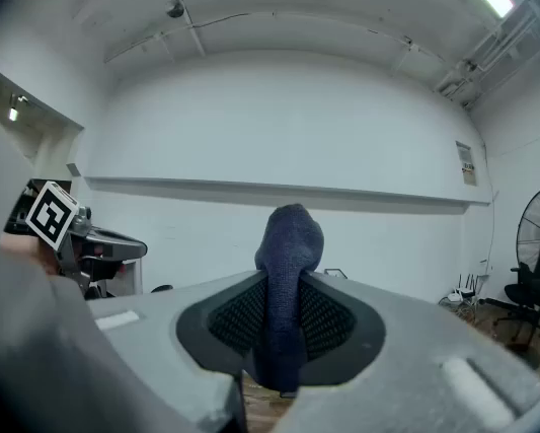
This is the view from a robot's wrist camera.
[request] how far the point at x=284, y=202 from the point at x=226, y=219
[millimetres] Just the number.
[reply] 496
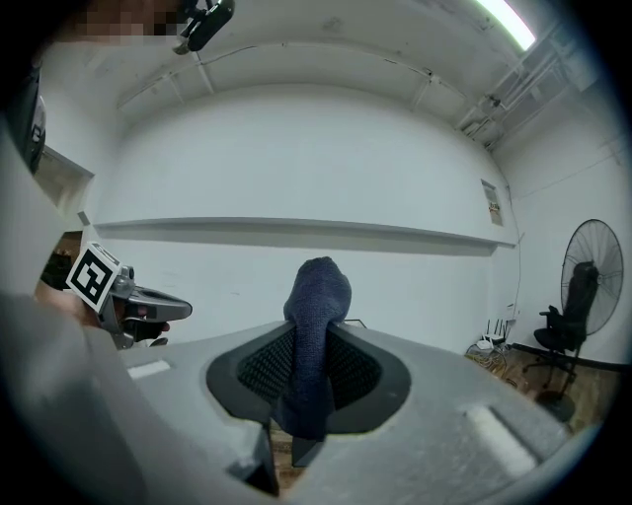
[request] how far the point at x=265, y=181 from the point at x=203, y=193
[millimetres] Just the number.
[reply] 435
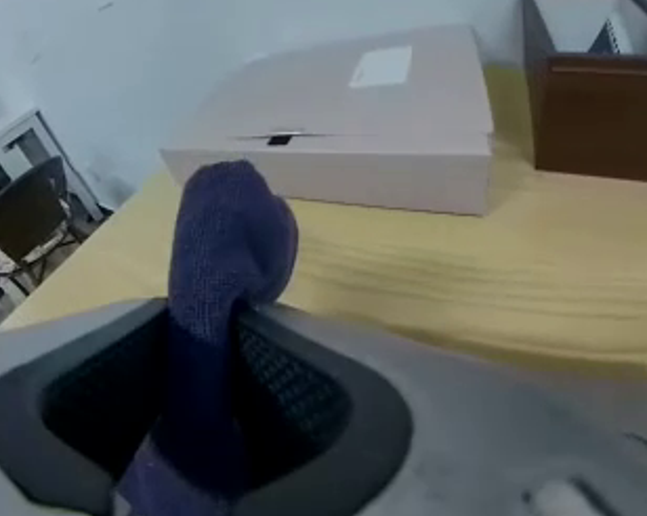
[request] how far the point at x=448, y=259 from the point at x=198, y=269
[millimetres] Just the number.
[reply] 184
